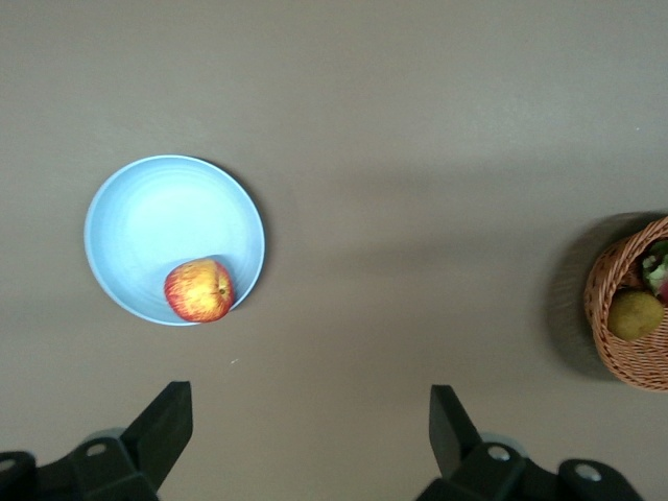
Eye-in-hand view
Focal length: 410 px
(1) what is distance of point [227, 388] to the camera
Solution: 534 mm
(2) does point [17, 472] sit further than 60 mm away from the lens
Yes or no?
Solution: Yes
(3) Given 200 mm, is point [307, 242] nearer the camera than that? Yes or no?
Solution: No
(4) I need to know: is point [160, 121] nearer the camera than point [189, 461] is? Yes or no?
Solution: Yes
(5) Calculate the distance from point [412, 243] to point [22, 282].
Solution: 477 mm
(6) Is point [22, 282] less than 300 mm out from the lens? Yes or no?
Solution: No
(7) How far off is point [412, 243] from whoever took this picture?
Solution: 518 mm
